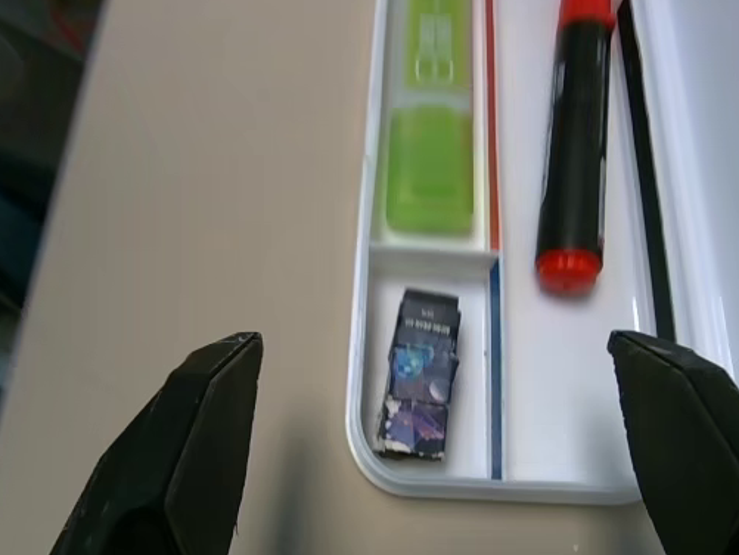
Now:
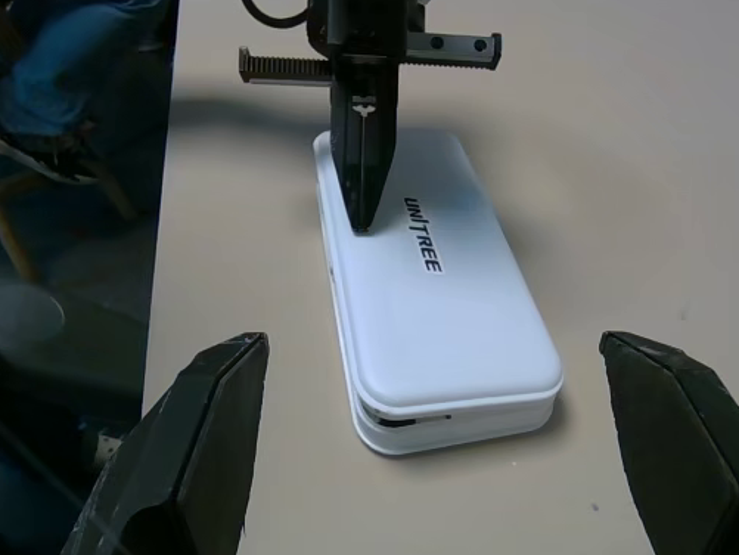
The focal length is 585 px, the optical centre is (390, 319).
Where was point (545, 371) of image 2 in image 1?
hidden
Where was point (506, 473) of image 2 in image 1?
[557, 522]
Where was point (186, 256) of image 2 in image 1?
[166, 42]
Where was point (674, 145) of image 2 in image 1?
out of view
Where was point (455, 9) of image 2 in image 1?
out of view
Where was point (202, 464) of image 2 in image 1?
on the gripper
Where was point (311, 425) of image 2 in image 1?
[291, 374]
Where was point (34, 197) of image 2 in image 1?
out of view
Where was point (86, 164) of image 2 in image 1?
out of view
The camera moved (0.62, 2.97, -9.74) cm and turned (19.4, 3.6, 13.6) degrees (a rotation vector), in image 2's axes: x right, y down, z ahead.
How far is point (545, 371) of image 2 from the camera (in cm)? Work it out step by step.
Same point in image 1: hidden, so can't triangulate
Estimated depth ≈ 23.5 cm
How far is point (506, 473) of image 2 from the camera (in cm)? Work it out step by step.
Same point in image 1: (557, 522)
Lens distortion: small
Corrected for the turn = (557, 522) rotated by (-19.4, -3.6, -13.6) degrees = (621, 722)
Shift in y = 722 - 473 = 249 px
Pixels from centre = 722 - 319 = 403 px
Depth = (focal length × move down - pixels from centre × move ahead) / shift = (585 × 2.97 - 403 × (-9.74)) / 249 = (1737.45 - (-3925.22)) / 249 = 5662.67 / 249 = 22.7 cm
